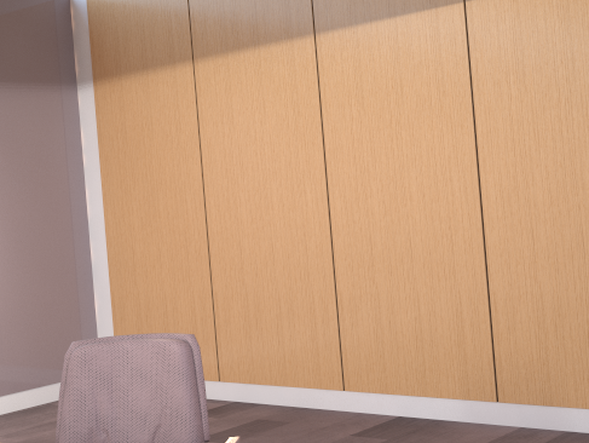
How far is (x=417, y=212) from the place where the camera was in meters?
6.30

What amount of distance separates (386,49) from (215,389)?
106 inches

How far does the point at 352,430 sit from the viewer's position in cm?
624

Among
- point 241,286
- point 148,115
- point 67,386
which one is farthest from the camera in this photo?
point 148,115

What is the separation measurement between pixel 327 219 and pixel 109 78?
89.0 inches

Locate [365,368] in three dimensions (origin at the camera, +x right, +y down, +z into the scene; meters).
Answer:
(0.44, 0.90, 6.64)

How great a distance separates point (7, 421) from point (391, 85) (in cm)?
346

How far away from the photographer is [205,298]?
295 inches

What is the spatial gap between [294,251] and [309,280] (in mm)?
214

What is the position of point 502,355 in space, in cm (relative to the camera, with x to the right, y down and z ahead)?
(116, 74, 602)

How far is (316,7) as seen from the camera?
6663 millimetres

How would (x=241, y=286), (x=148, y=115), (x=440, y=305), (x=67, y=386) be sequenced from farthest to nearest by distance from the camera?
1. (x=148, y=115)
2. (x=241, y=286)
3. (x=440, y=305)
4. (x=67, y=386)

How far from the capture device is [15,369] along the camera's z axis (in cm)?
769

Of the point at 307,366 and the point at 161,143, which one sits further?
the point at 161,143

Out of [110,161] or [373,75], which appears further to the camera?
[110,161]

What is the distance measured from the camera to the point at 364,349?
21.7 ft

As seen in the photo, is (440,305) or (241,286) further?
(241,286)

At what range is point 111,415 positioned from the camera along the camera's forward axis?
3656 mm

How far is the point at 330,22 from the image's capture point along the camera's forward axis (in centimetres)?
660

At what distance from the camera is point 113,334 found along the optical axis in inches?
321

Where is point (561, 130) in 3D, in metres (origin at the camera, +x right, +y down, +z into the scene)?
(1.42, -0.48, 5.68)

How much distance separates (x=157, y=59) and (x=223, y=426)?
2.66m

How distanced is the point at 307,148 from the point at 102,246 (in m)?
2.17
